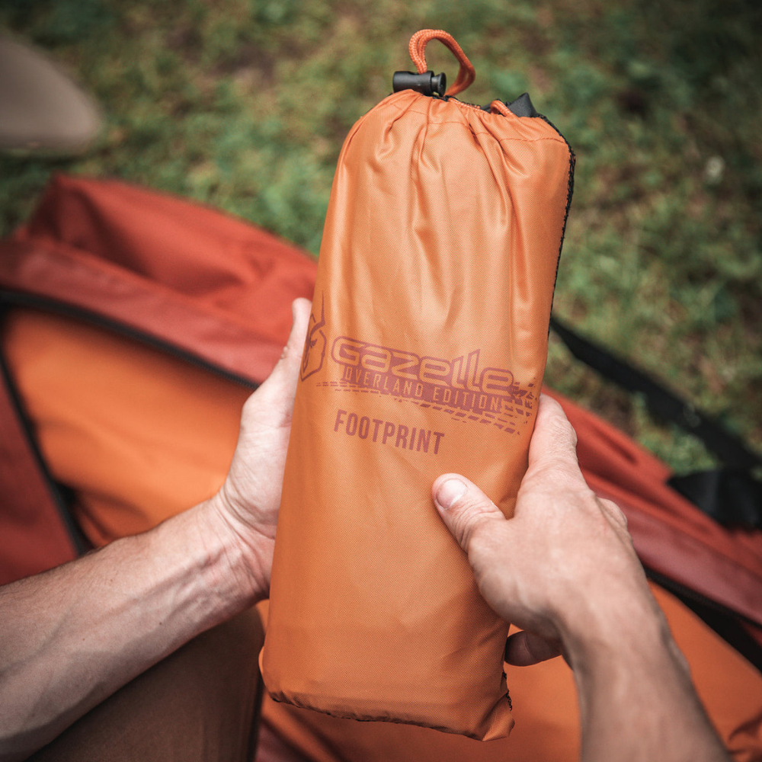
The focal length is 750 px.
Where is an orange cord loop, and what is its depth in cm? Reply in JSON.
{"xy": [456, 50], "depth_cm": 39.3}
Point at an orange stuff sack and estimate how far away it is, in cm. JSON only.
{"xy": [415, 409], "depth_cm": 35.6}
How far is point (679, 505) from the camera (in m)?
0.48
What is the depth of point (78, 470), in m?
0.47
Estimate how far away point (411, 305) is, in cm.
35.7
